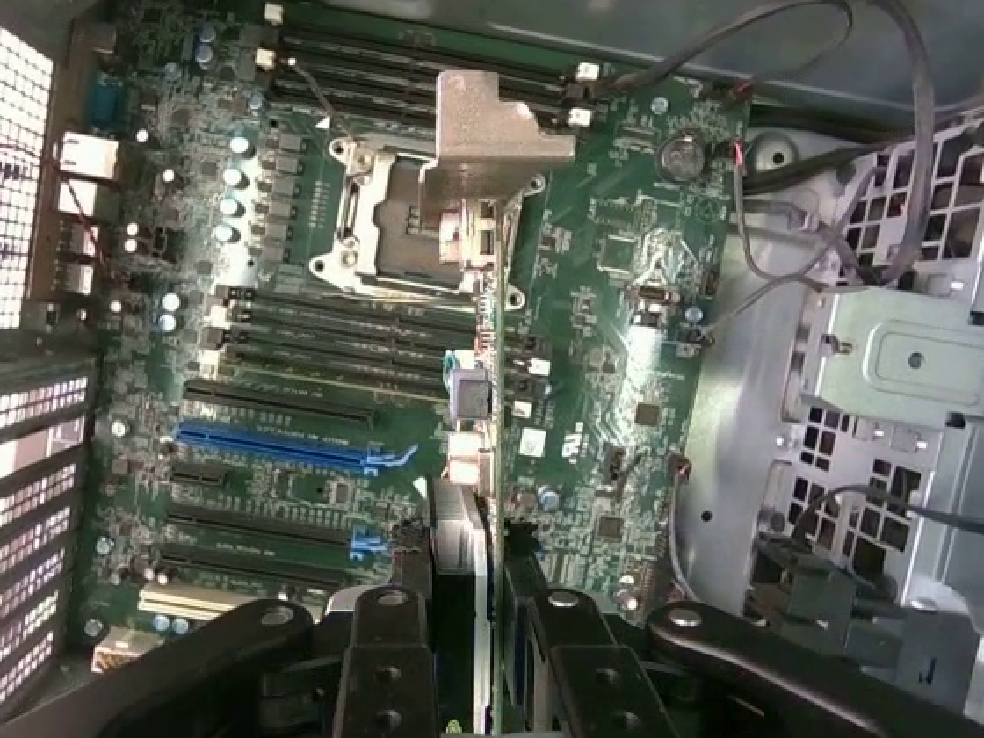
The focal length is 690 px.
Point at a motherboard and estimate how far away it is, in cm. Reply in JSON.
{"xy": [289, 317], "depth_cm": 32.6}
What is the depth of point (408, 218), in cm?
32.5
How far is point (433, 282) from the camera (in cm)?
32.8
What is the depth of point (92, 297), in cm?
32.1
